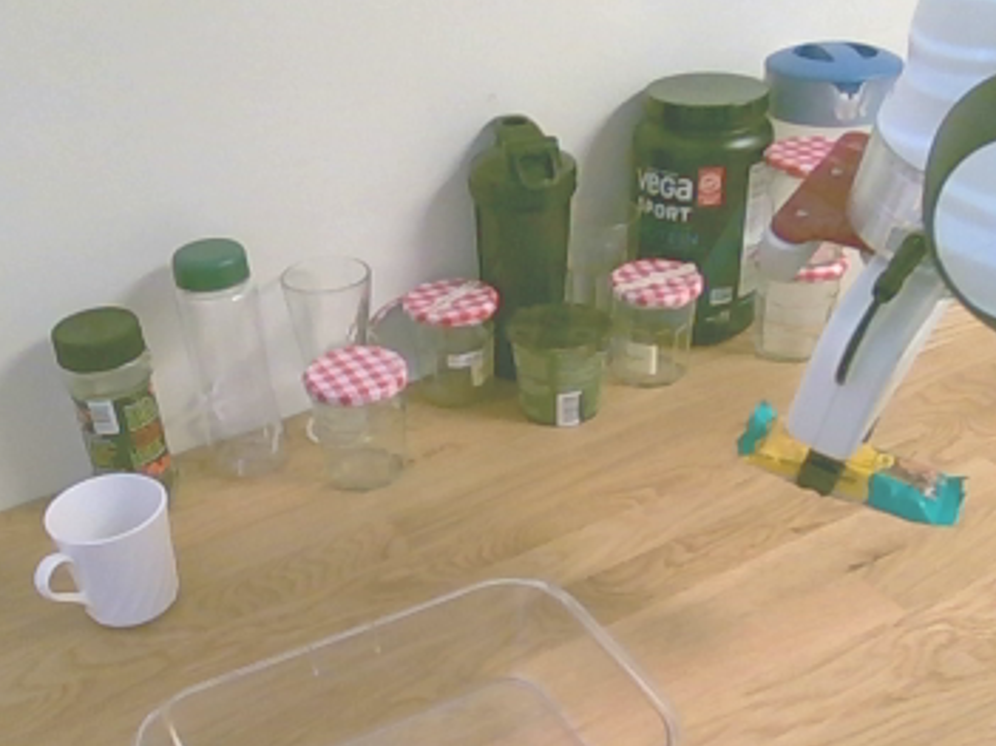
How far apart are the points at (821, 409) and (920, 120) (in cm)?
13.3
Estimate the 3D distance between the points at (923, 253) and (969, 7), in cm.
10.5
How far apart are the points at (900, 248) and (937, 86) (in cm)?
7.0
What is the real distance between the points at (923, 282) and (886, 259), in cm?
2.1
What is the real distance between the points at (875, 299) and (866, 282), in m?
0.03
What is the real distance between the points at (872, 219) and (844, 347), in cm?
6.7
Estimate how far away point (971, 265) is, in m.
0.39
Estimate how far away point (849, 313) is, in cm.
50.5
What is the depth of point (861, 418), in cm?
52.5
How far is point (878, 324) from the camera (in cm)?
49.8
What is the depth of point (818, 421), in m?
0.54
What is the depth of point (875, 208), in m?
0.52
